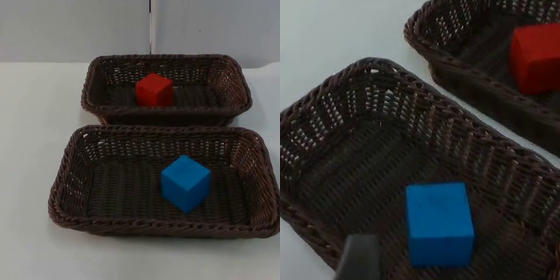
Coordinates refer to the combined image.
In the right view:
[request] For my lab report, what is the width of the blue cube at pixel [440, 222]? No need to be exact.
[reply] Around 5 cm.
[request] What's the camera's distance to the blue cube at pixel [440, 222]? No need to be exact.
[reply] Around 43 cm.
